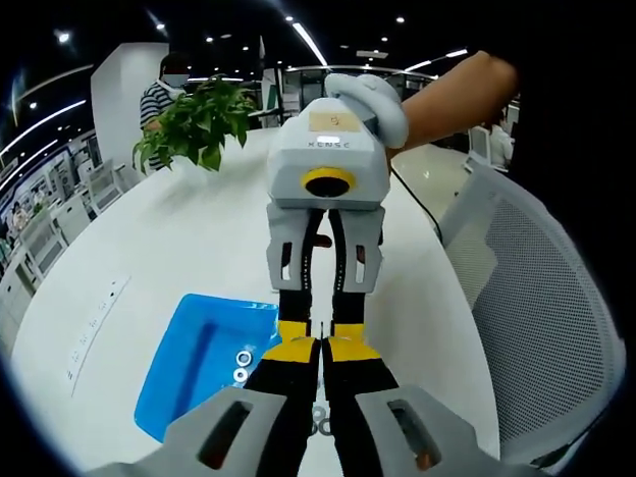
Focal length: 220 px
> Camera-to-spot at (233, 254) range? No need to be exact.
about 34 centimeters
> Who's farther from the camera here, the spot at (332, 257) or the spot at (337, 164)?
the spot at (332, 257)
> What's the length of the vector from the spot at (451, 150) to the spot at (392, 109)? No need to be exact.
about 563 centimeters
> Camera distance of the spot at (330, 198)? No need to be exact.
about 13 centimeters
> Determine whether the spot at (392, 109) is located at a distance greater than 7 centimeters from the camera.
yes
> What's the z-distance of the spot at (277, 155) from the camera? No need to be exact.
about 10 centimeters
